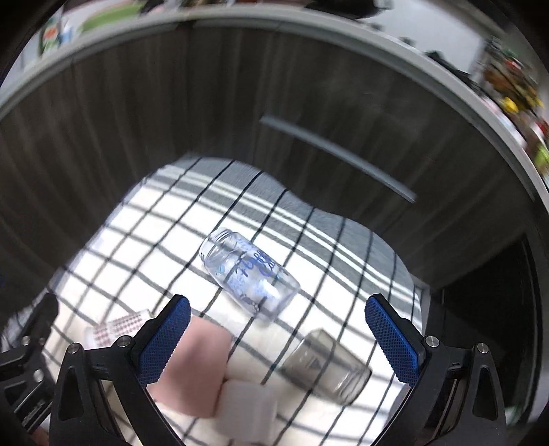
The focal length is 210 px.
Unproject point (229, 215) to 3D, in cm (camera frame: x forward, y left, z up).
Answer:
(33.8, 7.8, 3.3)

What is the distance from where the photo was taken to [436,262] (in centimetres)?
68.6

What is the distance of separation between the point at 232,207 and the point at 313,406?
0.328 metres

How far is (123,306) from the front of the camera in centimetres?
22.5

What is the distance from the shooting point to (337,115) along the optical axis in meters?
0.525

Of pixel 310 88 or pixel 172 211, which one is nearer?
pixel 172 211

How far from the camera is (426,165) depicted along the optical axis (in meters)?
0.480

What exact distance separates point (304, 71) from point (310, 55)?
55mm

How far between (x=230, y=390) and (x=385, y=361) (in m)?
0.232

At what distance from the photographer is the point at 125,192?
0.702 metres

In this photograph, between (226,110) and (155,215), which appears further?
(226,110)

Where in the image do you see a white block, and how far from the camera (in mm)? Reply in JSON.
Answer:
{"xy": [249, 410], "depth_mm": 150}

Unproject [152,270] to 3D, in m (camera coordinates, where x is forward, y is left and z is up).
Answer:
(0.263, 0.179, -0.050)

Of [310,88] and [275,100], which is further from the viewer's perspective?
[275,100]

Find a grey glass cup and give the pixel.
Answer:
[328, 365]

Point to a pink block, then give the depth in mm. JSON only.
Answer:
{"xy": [201, 367], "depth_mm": 166}

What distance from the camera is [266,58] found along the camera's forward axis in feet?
1.531

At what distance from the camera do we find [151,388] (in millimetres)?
140

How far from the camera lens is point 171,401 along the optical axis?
13.1 cm

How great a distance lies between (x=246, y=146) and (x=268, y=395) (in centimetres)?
81.0
